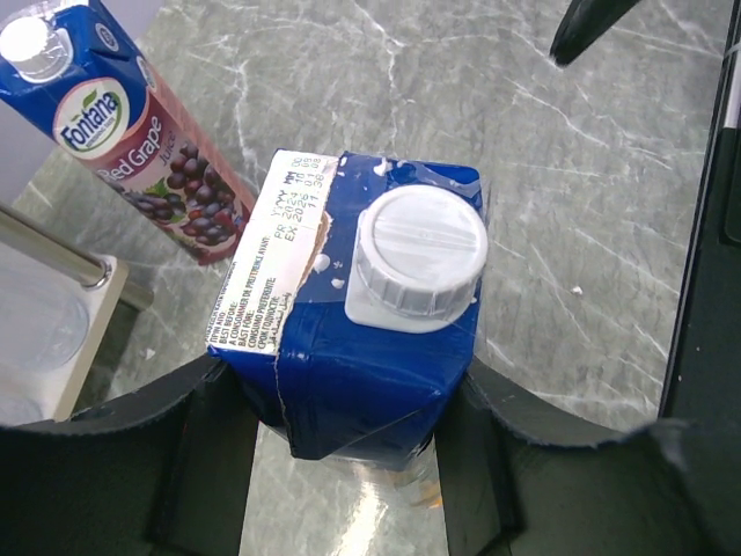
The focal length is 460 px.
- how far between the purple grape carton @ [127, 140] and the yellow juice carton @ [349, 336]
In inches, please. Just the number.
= 10.7
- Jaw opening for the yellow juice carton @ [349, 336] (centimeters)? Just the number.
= 5.9
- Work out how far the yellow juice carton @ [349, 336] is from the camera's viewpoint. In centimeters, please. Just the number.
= 9.7
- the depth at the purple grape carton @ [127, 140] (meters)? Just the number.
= 0.294
